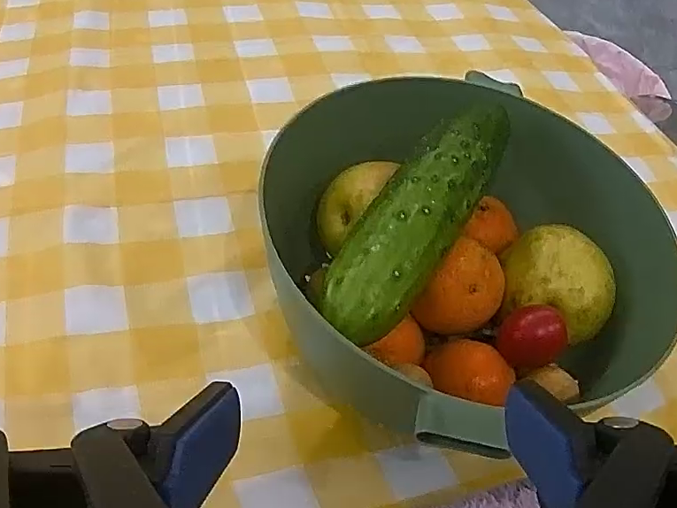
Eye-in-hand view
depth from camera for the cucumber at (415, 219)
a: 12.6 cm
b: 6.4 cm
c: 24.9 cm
c
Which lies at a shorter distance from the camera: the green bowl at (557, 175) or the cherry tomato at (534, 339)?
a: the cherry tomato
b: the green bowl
a
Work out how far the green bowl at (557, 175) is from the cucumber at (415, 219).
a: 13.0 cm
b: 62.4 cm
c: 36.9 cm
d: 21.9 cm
a
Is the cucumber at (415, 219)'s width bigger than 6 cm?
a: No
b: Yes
a
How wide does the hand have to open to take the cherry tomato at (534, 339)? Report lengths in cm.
3.1 cm
